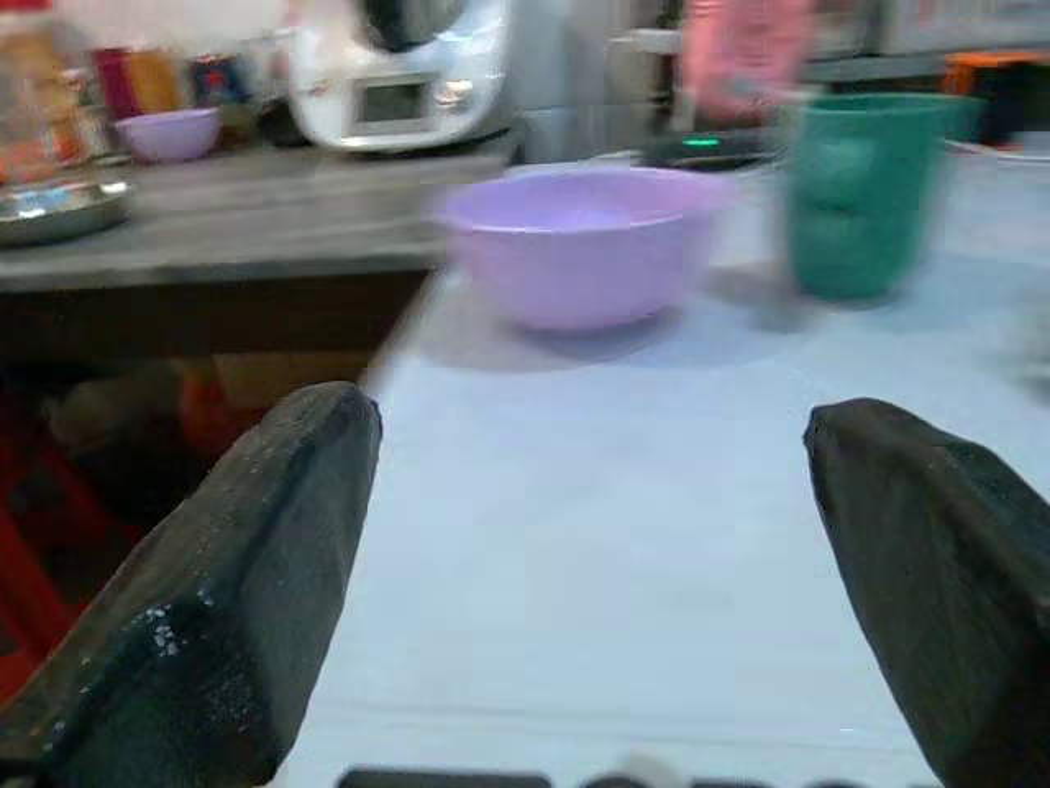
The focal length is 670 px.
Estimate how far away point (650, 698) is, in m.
0.154
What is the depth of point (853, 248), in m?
0.318
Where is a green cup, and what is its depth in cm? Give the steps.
Position in the image: (865, 187)
Opposite edges: (787, 175), (927, 208)
Size in pixels = √((927 - 787)² + (208 - 175)²) = 144 px
Actual size ≈ 6.5 cm
Depth = focal length · actual size / size in pixels = 670 · 6.5 / 144 = 30.2 cm
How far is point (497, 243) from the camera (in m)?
0.289
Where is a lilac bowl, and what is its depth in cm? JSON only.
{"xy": [578, 248], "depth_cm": 27.7}
